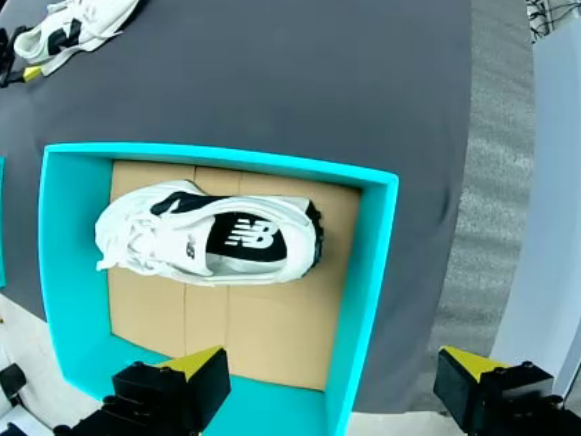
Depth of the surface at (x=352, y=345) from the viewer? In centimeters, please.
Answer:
23.8 cm.
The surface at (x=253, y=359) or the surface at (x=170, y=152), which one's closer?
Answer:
The surface at (x=170, y=152).
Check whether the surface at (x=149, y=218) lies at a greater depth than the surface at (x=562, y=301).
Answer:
No.
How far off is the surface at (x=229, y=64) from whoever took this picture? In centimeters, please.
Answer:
34.9 cm.
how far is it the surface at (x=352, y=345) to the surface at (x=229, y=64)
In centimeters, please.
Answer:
36.7 cm.
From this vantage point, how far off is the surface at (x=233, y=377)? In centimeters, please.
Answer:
36.7 cm.
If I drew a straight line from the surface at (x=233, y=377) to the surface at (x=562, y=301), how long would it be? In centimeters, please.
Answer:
64.0 cm.
